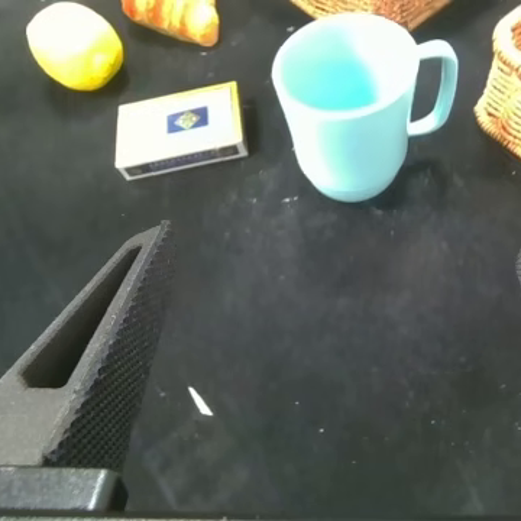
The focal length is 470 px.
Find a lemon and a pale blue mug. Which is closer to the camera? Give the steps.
Lemon: at (75, 44), depth ≈ 37.0 cm
Pale blue mug: at (346, 64), depth ≈ 29.4 cm
Comparison: 29.4 < 37.0
Closer: pale blue mug
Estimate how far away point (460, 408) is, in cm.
26.3
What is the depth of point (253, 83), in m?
0.391
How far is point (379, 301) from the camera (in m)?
0.296
